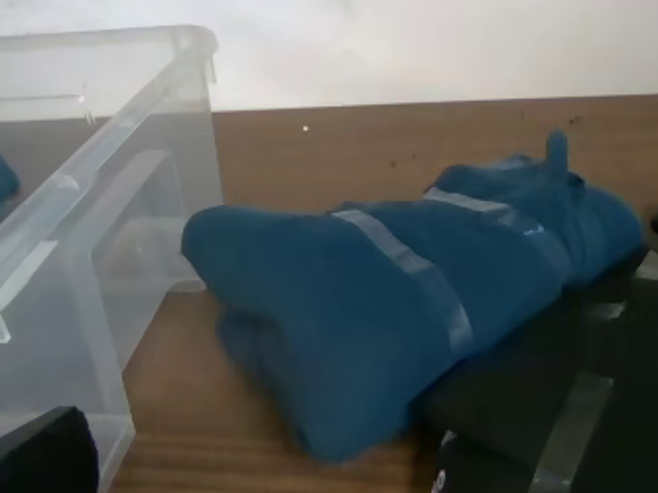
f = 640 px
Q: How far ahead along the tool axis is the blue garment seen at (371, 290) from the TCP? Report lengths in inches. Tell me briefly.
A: The blue garment seen at (371, 290): 6.1 inches.
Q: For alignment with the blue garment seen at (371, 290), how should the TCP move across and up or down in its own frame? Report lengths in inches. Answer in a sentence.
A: Aligning the claw with the blue garment seen at (371, 290) in gripper coordinates takes 0.5 inches to the left and 2.8 inches down.
